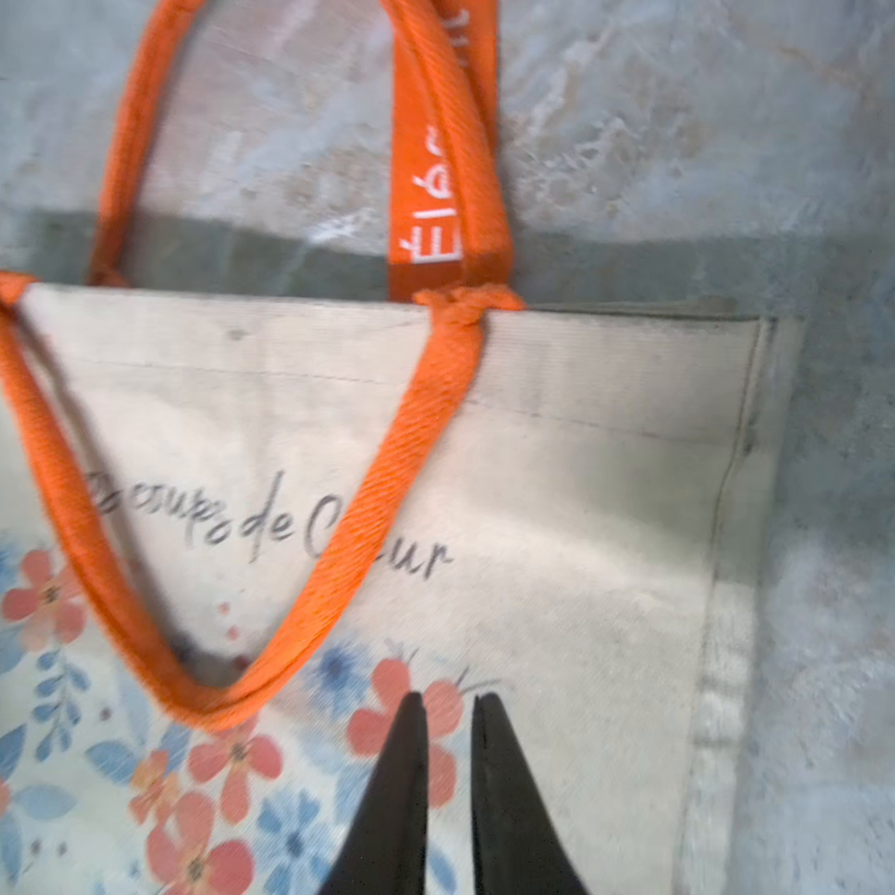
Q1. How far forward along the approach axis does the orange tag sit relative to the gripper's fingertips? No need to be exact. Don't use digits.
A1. five inches

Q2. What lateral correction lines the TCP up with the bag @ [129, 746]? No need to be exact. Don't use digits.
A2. five inches to the left

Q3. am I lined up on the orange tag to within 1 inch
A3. no

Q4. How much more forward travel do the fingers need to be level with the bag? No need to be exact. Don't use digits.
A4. three inches

